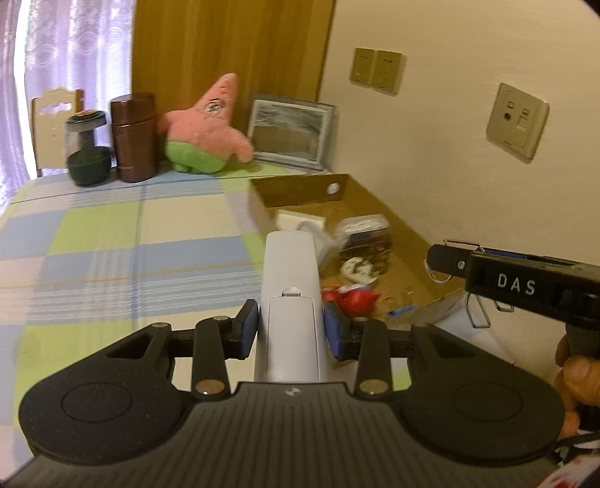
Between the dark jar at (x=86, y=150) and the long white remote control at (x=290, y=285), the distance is 61.7 centimeters.
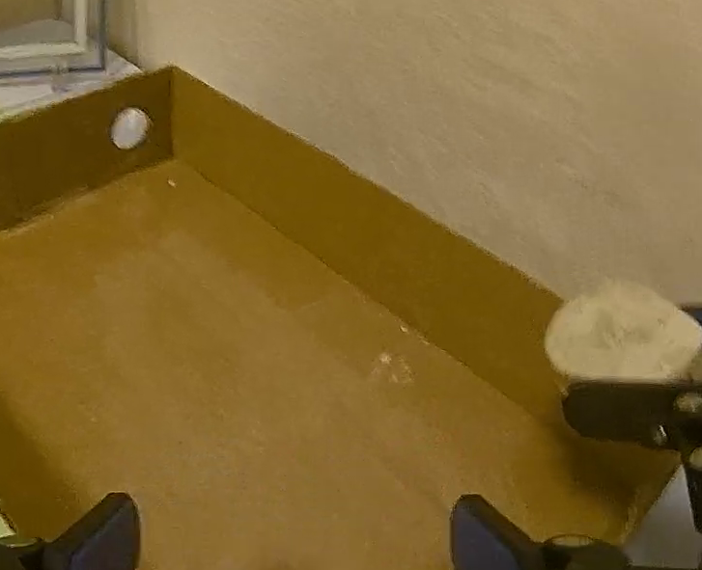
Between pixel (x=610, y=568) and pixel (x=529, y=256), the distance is 27.0 centimeters.
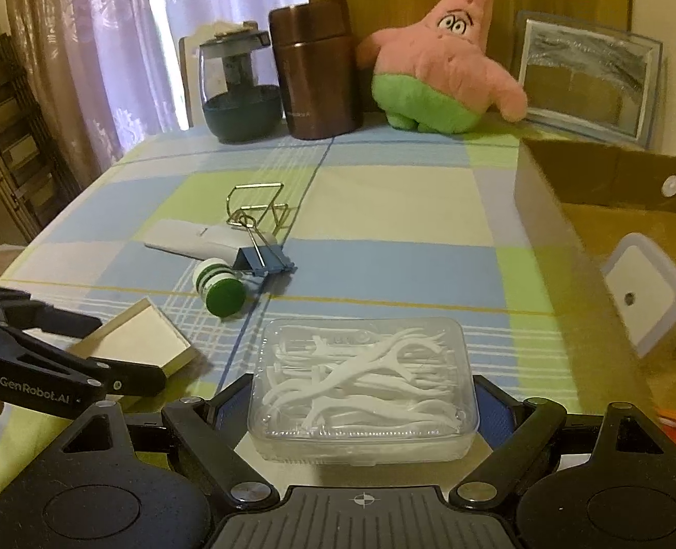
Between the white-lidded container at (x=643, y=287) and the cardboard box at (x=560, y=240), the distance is 5.9 centimeters.
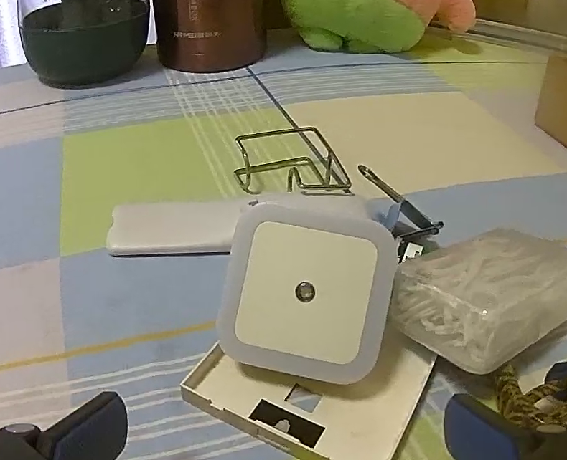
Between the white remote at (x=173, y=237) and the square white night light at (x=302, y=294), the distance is 9.9 centimeters.
